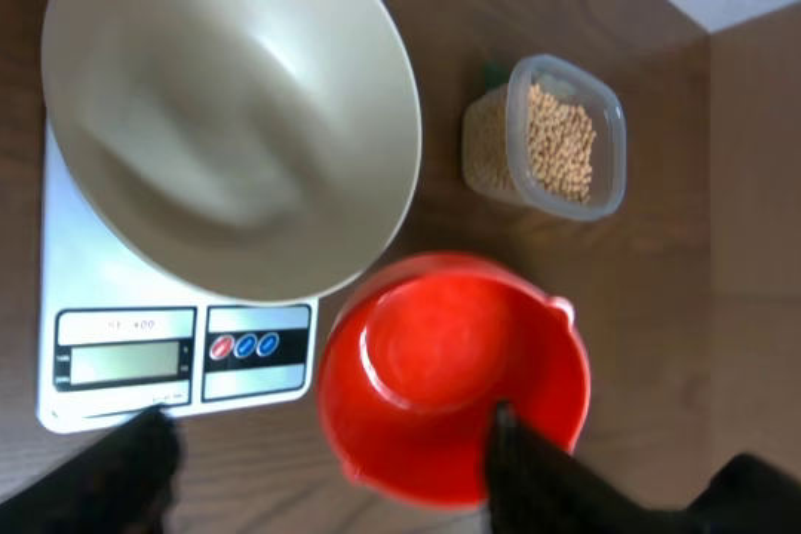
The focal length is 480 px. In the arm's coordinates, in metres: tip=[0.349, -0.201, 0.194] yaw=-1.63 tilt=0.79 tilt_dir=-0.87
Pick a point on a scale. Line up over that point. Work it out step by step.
Scale: pixel (150, 341)
Spot straight below the gripper: (119, 349)
Offset right in the image ≈ 0.015 m
Offset up in the image ≈ 0.003 m
Image right, in the arm's axes = (cos(yaw), sin(yaw)) = (cos(-1.63), sin(-1.63)) = (-0.059, -0.998)
Image up, in the arm's axes = (-sin(yaw), cos(yaw)) = (0.998, -0.059)
Move = offset right × image right + offset up × image up = 0.015 × (-0.059, -0.998) + 0.003 × (0.998, -0.059) = (0.002, -0.015) m
New position = tip + move = (0.349, -0.201) + (0.002, -0.015) = (0.351, -0.216) m
Length of the move = √(0.002² + (-0.015)²) = 0.015 m
Lined up before moving (within 0.02 m)? 0.015 < 0.02, so yes
